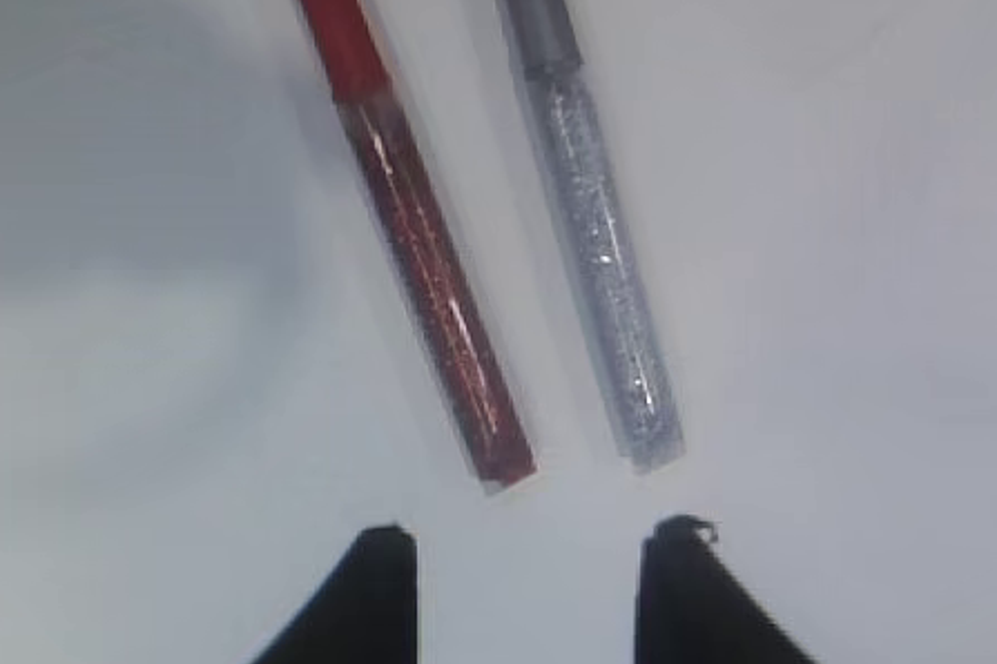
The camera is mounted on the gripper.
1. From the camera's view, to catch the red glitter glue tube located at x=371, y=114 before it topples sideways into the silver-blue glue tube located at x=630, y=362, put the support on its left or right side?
right
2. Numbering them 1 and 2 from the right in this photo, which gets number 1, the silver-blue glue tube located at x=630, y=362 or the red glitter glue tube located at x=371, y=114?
the silver-blue glue tube
